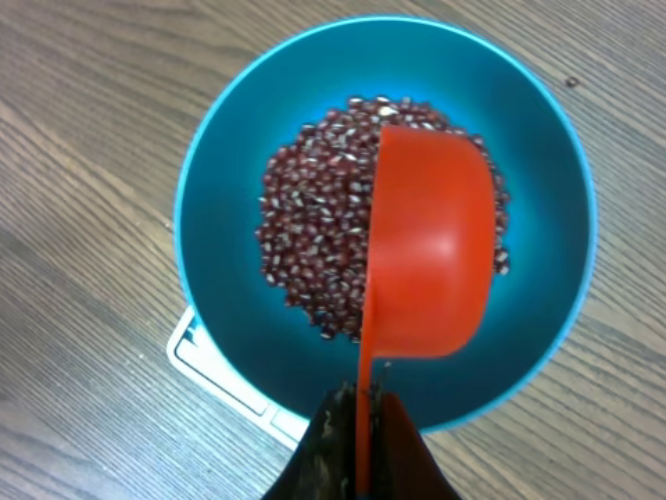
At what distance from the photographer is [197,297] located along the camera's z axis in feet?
0.623

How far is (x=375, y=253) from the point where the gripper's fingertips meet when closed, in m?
0.034

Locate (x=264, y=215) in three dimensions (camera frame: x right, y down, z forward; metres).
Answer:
(-0.034, -0.017, 0.234)

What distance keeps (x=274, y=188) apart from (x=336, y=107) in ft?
0.169

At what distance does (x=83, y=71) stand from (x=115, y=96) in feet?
0.091

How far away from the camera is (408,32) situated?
0.176 metres

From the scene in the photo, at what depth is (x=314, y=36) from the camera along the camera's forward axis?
179mm

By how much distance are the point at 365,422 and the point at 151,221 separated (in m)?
0.259

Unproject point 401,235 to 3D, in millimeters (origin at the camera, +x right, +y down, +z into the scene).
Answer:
(15, -3, 96)

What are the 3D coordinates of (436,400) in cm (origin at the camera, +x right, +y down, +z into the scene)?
(4.5, 6.5, 19.0)

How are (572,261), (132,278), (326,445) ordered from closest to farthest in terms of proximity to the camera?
(326,445) → (572,261) → (132,278)

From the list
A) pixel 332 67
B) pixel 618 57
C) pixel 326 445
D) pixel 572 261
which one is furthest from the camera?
pixel 618 57

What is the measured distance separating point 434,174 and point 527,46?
21.4 centimetres

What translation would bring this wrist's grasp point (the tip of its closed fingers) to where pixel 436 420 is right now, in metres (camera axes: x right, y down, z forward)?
(0.033, 0.034, 0.083)

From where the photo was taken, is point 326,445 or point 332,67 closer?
point 326,445

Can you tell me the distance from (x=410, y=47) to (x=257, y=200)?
103 millimetres

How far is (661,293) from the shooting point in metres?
0.250

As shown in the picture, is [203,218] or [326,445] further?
[203,218]

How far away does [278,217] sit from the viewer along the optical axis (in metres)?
0.232

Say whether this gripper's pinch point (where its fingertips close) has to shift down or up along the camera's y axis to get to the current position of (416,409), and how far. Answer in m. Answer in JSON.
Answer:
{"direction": "down", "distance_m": 0.033}

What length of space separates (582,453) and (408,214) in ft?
0.820

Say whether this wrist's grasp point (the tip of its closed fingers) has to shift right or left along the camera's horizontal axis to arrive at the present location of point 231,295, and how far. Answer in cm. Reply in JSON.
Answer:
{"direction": "left", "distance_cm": 5.4}

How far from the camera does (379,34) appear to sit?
0.589 ft

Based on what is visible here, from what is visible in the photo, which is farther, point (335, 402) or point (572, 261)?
point (572, 261)

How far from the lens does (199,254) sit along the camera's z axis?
0.648 feet

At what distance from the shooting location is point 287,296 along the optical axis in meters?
0.235

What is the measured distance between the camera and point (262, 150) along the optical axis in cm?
22.4
